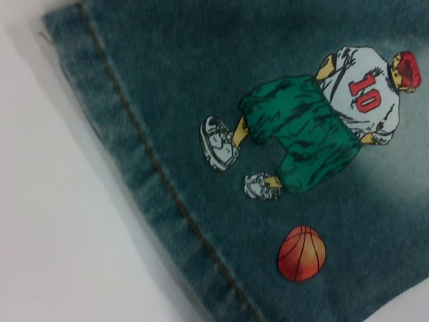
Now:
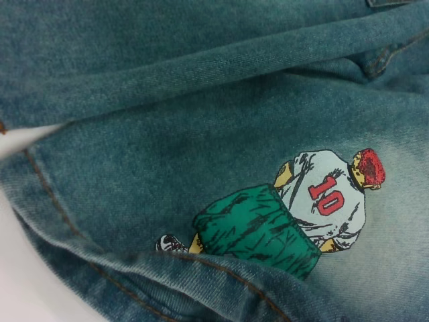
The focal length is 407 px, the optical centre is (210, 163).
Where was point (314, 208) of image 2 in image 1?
[352, 104]
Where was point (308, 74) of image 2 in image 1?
out of view
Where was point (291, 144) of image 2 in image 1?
[336, 37]
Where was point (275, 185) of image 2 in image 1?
[317, 77]
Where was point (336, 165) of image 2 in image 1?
[376, 63]
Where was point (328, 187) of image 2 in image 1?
[367, 85]
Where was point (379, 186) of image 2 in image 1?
[414, 89]
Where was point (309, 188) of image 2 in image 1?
[349, 83]
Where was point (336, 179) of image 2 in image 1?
[375, 78]
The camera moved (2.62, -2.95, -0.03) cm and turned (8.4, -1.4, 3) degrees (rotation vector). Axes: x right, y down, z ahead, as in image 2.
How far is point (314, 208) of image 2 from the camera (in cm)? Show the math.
Same point in image 1: (352, 104)
Lens distortion: small
Without the rotation = (352, 104) rotated by (-8.4, 1.4, -3) degrees = (360, 156)
Disparity in y = 156 - 208 = -52 px
Pixels from centre = 156 - 163 = -7 px
Depth = (focal length · move down - pixels from centre · move ahead) / disparity = (407 · (-2.95) - (-7) · (-0.03)) / (-52) = (-1200.65 - 0.21) / (-52) = -1200.86 / (-52) = 23.1 cm
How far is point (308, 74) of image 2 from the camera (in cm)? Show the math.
Same point in image 1: out of view, so can't triangulate
Depth ≈ 24.3 cm
